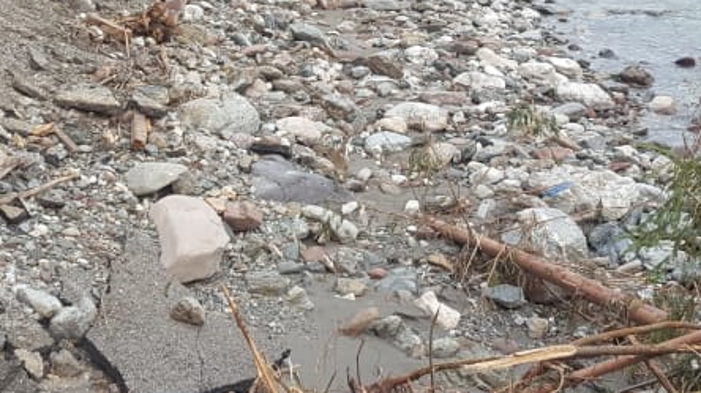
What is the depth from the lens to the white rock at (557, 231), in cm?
598.4
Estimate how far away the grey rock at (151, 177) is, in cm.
616.4
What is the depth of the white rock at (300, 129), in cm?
721.7
